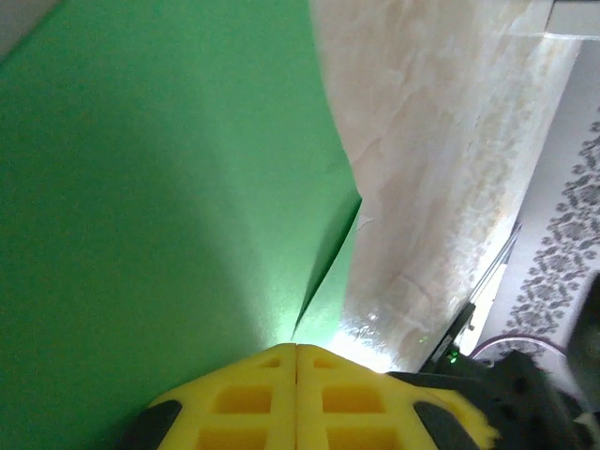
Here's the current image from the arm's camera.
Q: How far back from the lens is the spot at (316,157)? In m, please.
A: 0.102
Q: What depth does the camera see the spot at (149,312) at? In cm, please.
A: 7.5
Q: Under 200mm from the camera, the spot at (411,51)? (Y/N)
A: Y
